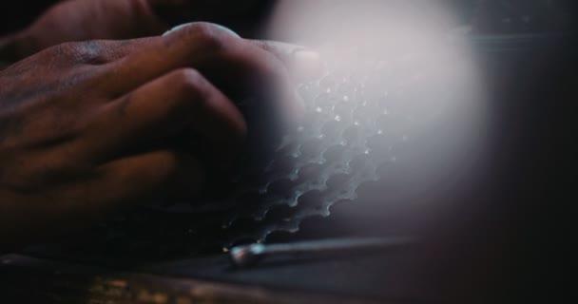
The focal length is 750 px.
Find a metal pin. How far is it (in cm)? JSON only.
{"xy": [311, 248], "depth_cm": 24.4}
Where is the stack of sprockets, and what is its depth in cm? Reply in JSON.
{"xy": [287, 176], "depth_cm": 28.6}
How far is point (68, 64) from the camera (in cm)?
31.3
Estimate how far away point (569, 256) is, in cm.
22.7
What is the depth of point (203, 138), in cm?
28.5
